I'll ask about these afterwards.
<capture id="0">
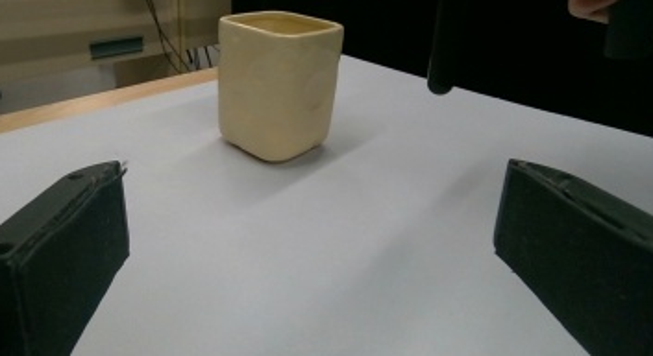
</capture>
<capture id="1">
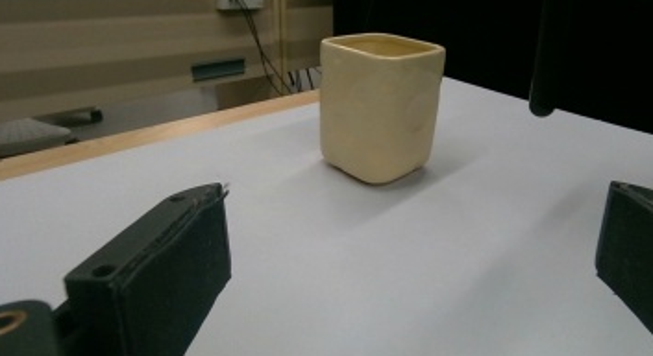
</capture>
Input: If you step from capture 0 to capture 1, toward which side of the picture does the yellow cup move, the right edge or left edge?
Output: Right edge.
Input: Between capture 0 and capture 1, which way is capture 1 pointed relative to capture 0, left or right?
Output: Left.
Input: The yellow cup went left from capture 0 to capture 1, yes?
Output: No.
